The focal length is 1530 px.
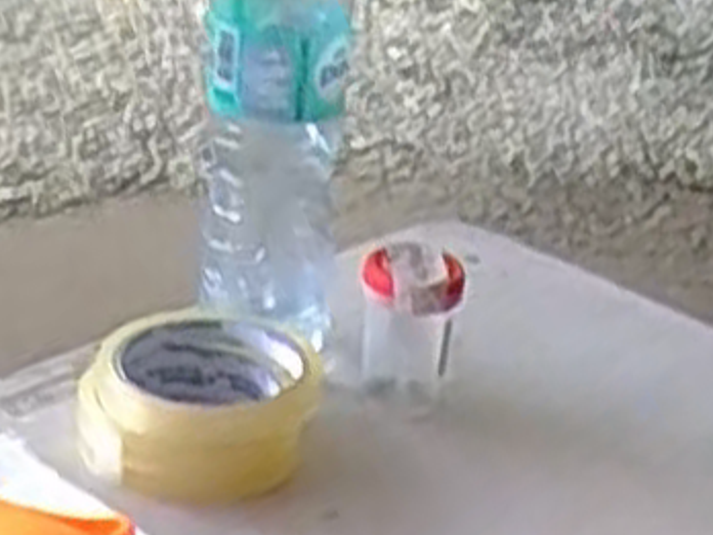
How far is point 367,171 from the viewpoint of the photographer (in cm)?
281.5

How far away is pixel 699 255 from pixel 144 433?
6.953ft

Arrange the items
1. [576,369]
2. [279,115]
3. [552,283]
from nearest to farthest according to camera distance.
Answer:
[279,115] < [576,369] < [552,283]

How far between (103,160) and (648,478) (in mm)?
2181

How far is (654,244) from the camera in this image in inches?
104.26

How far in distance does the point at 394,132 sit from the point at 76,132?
601 mm

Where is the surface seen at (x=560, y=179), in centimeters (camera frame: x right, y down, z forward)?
(37.9, -16.3, 286.7)

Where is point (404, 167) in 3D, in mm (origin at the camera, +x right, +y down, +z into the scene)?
(88, -184, 2826)

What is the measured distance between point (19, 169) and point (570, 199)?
97.5 cm

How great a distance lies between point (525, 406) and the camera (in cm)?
69.3

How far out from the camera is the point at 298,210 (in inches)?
27.64

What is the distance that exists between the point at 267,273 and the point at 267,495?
129mm

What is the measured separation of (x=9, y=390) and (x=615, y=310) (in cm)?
32.8

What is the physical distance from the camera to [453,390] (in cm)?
68.3

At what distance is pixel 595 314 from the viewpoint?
80.2cm

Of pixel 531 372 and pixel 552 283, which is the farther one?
pixel 552 283

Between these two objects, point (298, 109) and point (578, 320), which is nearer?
point (298, 109)

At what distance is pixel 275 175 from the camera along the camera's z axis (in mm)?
679

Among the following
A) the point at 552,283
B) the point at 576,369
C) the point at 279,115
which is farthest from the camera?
the point at 552,283

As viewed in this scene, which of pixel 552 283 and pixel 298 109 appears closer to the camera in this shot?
pixel 298 109

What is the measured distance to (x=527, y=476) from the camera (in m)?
0.64

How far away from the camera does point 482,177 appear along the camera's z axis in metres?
2.85

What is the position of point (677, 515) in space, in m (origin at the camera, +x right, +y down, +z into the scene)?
(0.132, 0.102, 0.631)
